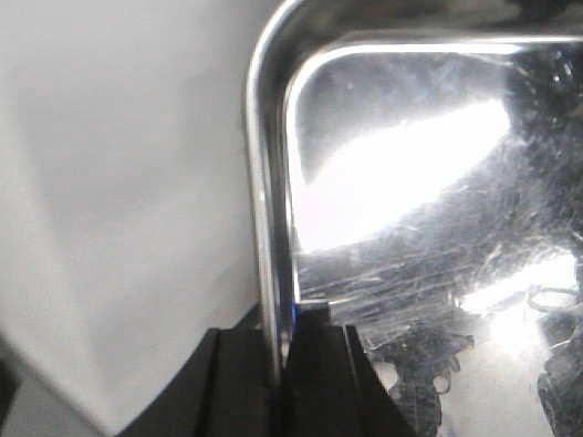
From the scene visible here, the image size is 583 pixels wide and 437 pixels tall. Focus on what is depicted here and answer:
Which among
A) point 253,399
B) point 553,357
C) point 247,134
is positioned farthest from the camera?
point 553,357

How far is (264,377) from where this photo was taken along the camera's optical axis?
95mm

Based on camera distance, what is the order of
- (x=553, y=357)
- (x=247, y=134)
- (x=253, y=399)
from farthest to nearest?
(x=553, y=357), (x=247, y=134), (x=253, y=399)

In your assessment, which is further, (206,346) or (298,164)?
(298,164)

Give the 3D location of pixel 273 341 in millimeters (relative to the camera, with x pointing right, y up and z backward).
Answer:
(-3, -23, -104)

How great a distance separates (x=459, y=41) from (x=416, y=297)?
0.074 m

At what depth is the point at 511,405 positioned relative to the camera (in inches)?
6.80

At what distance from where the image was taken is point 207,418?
0.084 meters

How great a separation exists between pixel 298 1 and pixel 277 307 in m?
0.073

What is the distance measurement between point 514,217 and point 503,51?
1.90 inches

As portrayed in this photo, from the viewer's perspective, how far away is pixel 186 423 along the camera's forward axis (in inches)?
3.11

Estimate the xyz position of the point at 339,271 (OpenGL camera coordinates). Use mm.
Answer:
(14, -15, -157)

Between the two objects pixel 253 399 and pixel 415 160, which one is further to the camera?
pixel 415 160

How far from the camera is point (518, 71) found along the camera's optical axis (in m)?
0.159

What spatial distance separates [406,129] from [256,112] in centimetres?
4.5

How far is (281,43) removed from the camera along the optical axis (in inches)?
5.58

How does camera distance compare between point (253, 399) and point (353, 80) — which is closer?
point (253, 399)

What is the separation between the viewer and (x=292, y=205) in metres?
0.154

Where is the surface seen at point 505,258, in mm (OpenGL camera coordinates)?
(64, -12, -167)

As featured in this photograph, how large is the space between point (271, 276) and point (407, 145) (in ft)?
0.211

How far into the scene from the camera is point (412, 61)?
0.155m

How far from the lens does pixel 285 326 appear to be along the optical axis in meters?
0.109

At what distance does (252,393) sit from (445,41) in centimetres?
11.3
